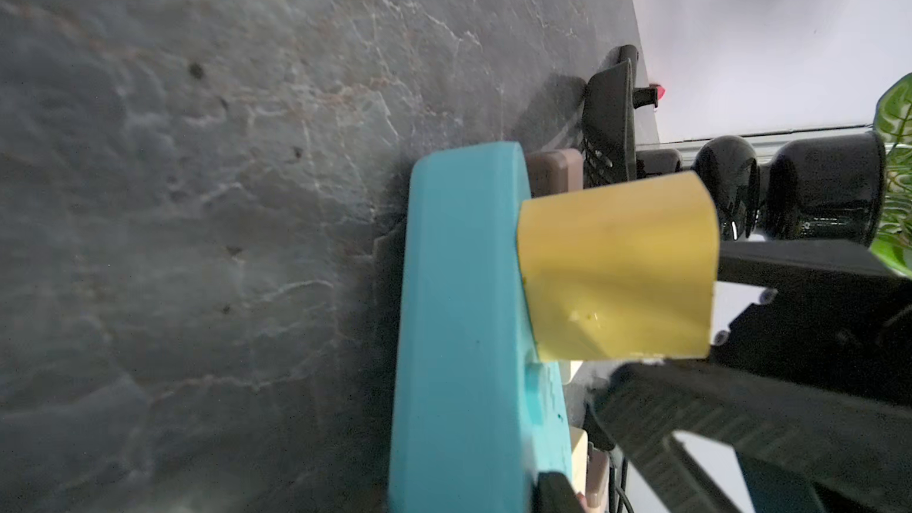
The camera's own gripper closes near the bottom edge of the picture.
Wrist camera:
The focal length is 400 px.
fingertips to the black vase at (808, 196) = 0.344 meters
